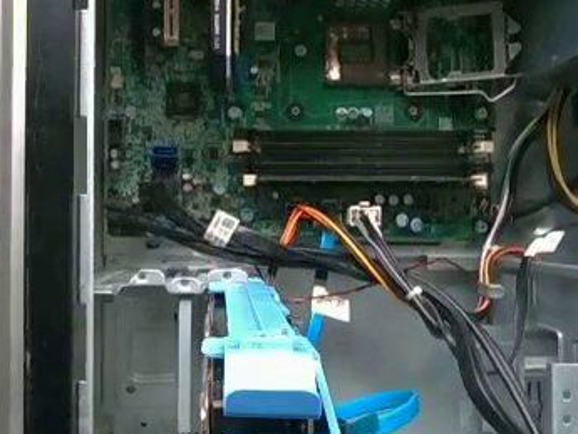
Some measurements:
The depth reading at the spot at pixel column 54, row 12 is 25.8 cm.
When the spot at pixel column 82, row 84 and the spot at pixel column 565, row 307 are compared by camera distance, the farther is the spot at pixel column 565, row 307.
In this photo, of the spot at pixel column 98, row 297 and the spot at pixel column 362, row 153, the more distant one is the spot at pixel column 362, row 153.
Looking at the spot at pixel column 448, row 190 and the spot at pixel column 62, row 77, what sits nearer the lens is the spot at pixel column 62, row 77.
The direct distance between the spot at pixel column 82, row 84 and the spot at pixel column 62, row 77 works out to 0.9 cm.
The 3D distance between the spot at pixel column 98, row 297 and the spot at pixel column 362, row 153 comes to 20.5 cm.
